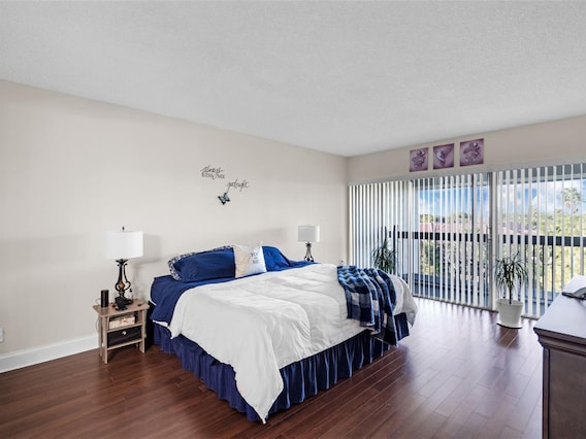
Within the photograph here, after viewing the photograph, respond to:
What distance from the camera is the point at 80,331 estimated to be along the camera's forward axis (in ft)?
10.2

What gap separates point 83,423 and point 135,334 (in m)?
1.08

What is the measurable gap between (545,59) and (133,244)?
380 centimetres

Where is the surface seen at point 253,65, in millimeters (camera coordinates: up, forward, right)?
(1231, 2426, -315)

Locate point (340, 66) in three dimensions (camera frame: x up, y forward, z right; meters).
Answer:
(1.23, 2.43, 0.39)

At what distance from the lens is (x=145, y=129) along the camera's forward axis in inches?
138

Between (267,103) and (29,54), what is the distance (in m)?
1.96

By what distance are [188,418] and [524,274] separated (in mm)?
4084

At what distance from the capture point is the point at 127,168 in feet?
11.1

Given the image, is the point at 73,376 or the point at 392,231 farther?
the point at 392,231

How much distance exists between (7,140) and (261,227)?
2.95 metres

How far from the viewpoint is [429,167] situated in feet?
16.0

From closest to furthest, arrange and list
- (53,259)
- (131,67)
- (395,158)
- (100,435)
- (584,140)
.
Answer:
(100,435)
(131,67)
(53,259)
(584,140)
(395,158)

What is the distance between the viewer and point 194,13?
5.99ft

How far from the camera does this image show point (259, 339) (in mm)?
1964

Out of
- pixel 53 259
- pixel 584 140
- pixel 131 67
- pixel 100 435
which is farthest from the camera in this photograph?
pixel 584 140

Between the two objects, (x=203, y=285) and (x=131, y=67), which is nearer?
(x=131, y=67)

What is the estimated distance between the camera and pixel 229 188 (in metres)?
4.28

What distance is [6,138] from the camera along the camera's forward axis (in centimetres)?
273

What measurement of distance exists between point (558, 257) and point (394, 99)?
2931mm

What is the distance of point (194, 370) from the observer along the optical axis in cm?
260

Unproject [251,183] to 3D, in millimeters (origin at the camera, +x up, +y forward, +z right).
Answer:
(532, 4536, -620)
